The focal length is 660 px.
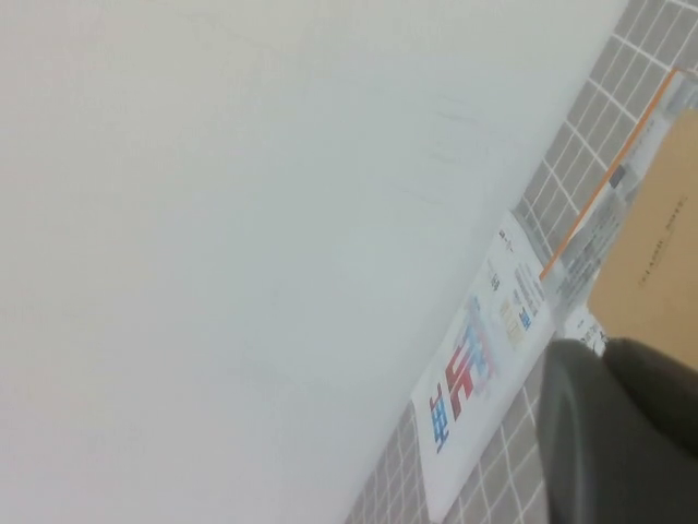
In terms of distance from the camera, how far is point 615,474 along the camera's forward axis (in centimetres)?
6.9

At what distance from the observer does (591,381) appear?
0.309ft

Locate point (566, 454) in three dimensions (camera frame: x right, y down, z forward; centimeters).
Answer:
(3.4, 2.8, 10.1)

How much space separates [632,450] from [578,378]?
2.2cm

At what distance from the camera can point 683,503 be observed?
0.062m

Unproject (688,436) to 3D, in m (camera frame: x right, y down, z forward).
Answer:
(0.044, 0.021, 0.085)

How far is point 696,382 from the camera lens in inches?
3.78

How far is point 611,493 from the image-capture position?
0.064 meters

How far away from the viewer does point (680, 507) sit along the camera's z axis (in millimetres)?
61

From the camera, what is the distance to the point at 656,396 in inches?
3.62

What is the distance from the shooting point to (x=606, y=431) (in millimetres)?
80

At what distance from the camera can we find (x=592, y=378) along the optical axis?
96 millimetres

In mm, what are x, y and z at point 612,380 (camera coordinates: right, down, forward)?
(39, 16, 95)
